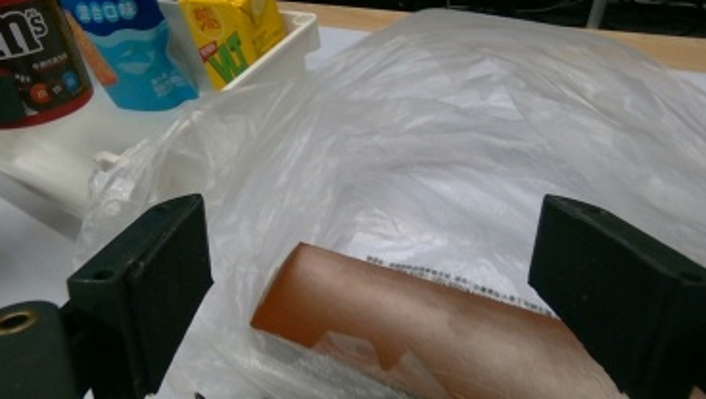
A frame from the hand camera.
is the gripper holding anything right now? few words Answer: no, jaws open and empty
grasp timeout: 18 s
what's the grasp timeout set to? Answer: 18 s
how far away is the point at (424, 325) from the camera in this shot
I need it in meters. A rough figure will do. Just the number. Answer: 0.16
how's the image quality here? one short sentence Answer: It's usable but a bit soft and grainy, with fairly even lighting.
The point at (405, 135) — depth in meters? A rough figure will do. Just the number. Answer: 0.28
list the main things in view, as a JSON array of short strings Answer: ["clear plastic bag", "brown item in the bag", "white bin", "yellow carton", "blue pouch", "dark brown container", "black gripper fingers"]
